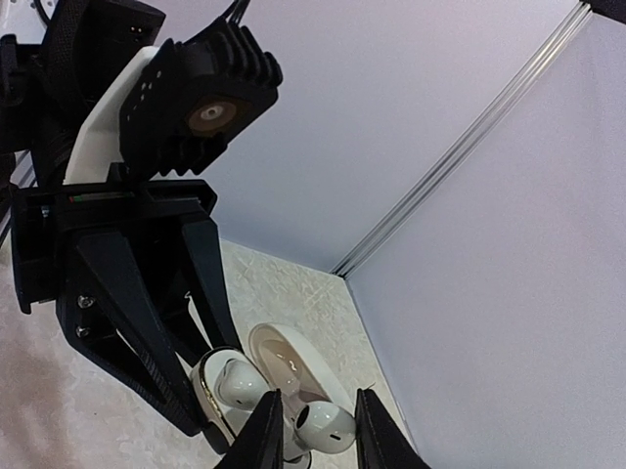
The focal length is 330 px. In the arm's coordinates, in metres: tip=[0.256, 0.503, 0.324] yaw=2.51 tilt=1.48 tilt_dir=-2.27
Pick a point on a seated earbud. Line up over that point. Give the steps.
Seated earbud: at (242, 386)
Going straight down, the gripper lands at: (318, 404)
Error right in the image ≈ -0.022 m
Error up in the image ≈ 0.004 m
Image right, in the arm's axes = (cos(yaw), sin(yaw)) = (cos(2.51), sin(2.51)) = (-0.807, 0.590)
Image up, in the arm's axes = (-sin(yaw), cos(yaw)) = (-0.590, -0.807)
Move = error right × image right + error up × image up = -0.022 × (-0.807, 0.590) + 0.004 × (-0.590, -0.807) = (0.015, -0.016) m
Target = tip + move = (0.256, 0.503) + (0.015, -0.016) = (0.271, 0.487) m
Distance to move = √(0.015² + (-0.016)²) = 0.022 m
Lined up before moving (within 0.02 m)? 0.022 ≥ 0.02, so no
